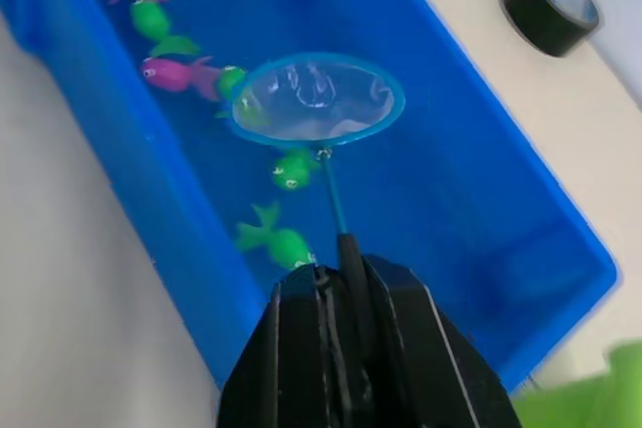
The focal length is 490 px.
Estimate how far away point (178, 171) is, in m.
0.159
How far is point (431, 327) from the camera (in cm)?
6.8
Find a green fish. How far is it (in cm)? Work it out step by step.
Location: (150, 19)
Endpoints: (132, 5), (176, 53)
Apparent span = sqrt((176 - 132)**2 + (53 - 5)**2) = 65 px
Actual span ~ 3.3 cm
Distance = focal length * actual span / apparent span = 490 * 3.3 / 65 = 24.9 cm
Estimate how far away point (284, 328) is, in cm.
6.8
